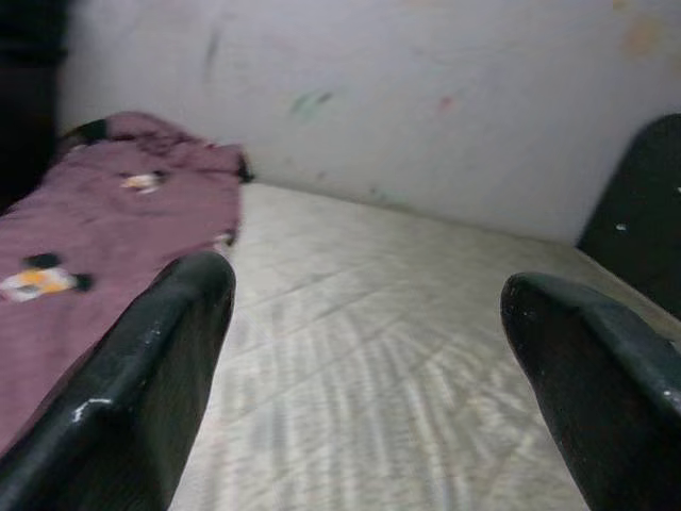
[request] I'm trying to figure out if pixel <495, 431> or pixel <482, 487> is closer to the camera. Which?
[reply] Pixel <482, 487>
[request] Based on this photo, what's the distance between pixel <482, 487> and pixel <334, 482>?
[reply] 19.5 centimeters
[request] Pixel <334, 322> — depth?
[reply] 78.1 centimeters
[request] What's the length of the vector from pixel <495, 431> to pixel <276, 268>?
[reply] 50.4 centimeters
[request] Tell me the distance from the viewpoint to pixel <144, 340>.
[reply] 6.4 centimeters
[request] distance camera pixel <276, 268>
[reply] 89.5 centimeters
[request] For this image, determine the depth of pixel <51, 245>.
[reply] 73.7 centimeters
